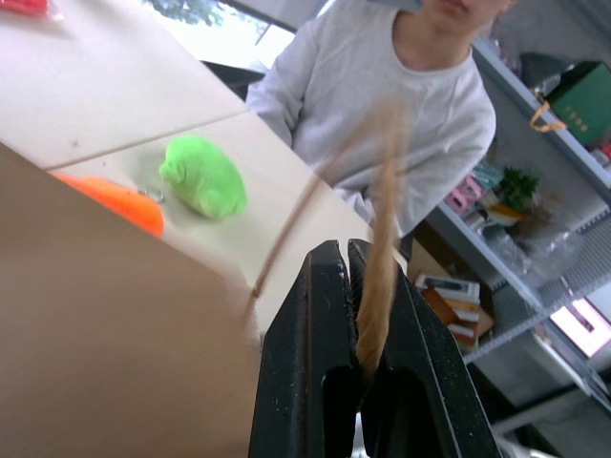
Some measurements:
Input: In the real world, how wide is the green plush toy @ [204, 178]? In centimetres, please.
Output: I'd say 6.1 cm.
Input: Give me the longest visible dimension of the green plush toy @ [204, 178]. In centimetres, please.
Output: About 9.2 cm, I think.
